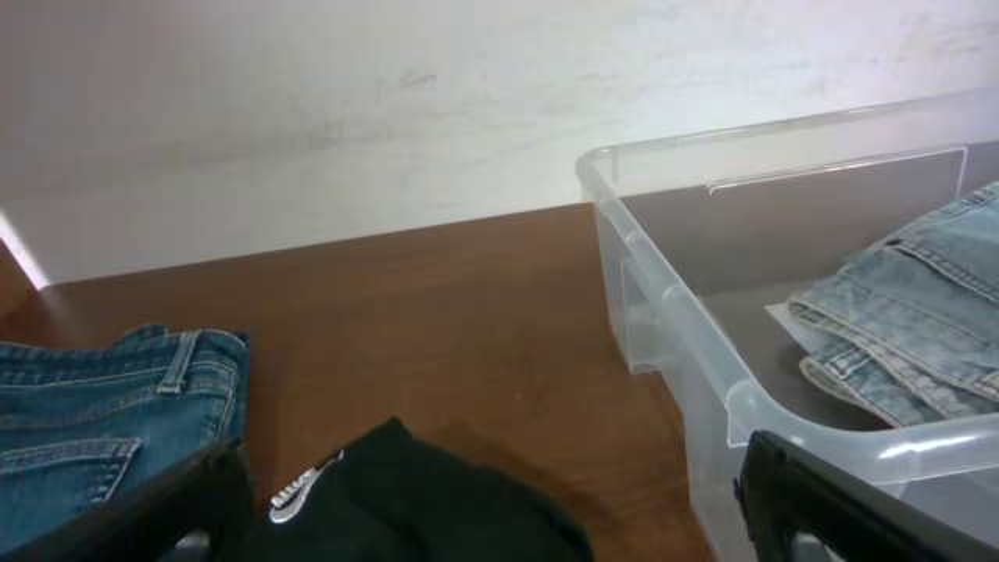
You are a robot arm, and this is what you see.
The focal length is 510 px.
Suppose a camera move to centre the blue cloth at (113, 411) is too small. Which side of centre will the blue cloth at (113, 411) still be on, right or left?
Answer:
Left
Suppose the right side of the image were blacked out. Would the blue cloth at (113, 411) be hidden?
Answer:
No
A vertical line starts at the photo's centre and slides sideways. To reach a side edge without ever crossing the container at (737, 208), which way should it slide, left or right?
Answer:
Left
